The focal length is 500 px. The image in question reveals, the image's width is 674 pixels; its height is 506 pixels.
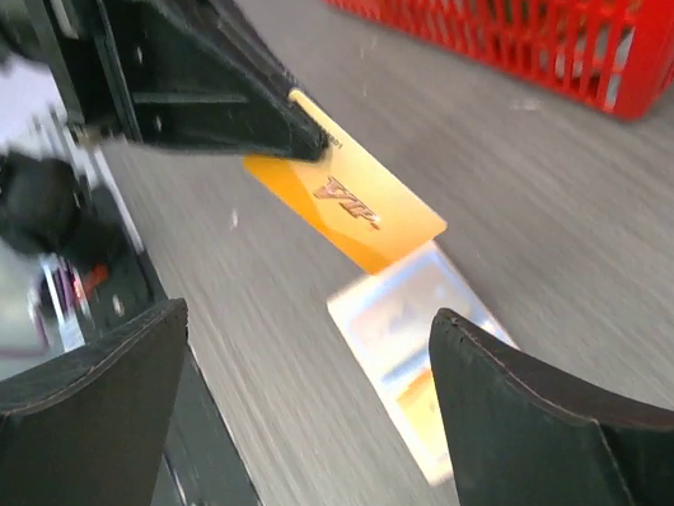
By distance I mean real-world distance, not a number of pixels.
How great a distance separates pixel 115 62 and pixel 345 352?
28.0 centimetres

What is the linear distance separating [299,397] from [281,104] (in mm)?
271

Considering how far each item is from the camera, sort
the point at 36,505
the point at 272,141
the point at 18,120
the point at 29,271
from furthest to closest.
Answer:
the point at 18,120
the point at 29,271
the point at 272,141
the point at 36,505

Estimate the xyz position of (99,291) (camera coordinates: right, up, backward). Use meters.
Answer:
(-0.254, -0.041, -0.521)

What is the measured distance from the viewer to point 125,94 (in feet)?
0.649

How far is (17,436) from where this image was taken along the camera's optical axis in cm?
6.3

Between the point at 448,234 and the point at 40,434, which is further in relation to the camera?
the point at 448,234

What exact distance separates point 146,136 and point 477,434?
0.579 feet

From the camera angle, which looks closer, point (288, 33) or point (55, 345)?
point (55, 345)

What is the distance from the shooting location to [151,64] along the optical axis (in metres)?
0.201

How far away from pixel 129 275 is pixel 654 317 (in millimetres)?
466

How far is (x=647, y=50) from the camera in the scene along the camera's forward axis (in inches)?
12.41

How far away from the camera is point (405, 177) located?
0.451 meters

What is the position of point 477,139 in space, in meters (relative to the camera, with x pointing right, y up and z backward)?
(0.123, 0.100, -0.441)

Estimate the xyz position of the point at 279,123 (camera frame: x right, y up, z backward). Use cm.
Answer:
(-2.3, 5.2, -19.9)

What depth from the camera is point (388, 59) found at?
1.697 ft

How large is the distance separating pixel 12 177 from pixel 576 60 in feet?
1.546

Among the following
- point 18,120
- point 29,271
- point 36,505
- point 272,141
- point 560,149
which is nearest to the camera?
point 36,505

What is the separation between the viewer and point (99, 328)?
1.643 ft

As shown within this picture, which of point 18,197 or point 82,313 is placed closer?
point 18,197

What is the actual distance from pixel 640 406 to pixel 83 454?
0.298 ft

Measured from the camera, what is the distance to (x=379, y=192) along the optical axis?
20.9 cm

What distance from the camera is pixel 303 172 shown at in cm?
21.9
